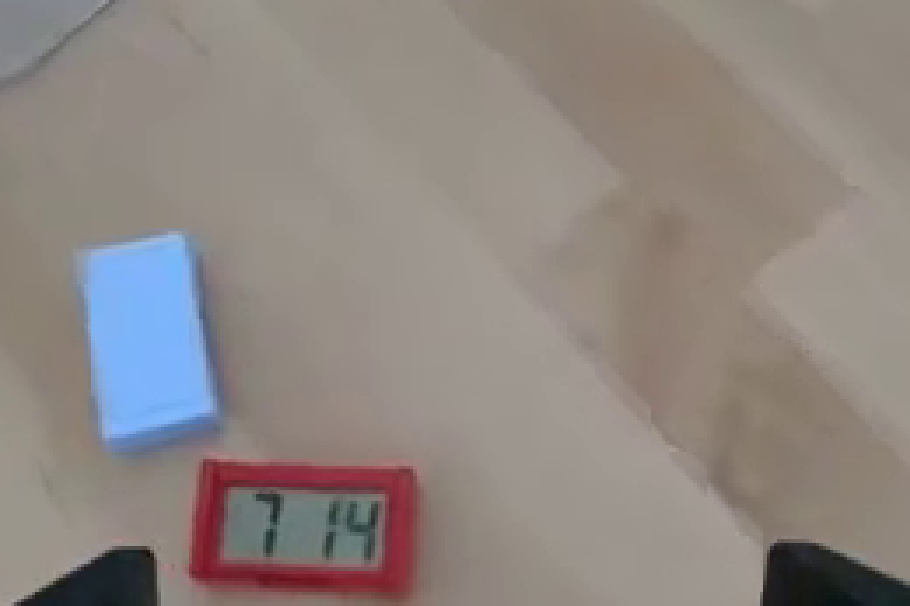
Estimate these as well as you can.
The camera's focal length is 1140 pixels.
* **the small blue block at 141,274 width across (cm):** 3.5
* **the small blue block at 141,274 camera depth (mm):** 351
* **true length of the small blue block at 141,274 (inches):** 2.5
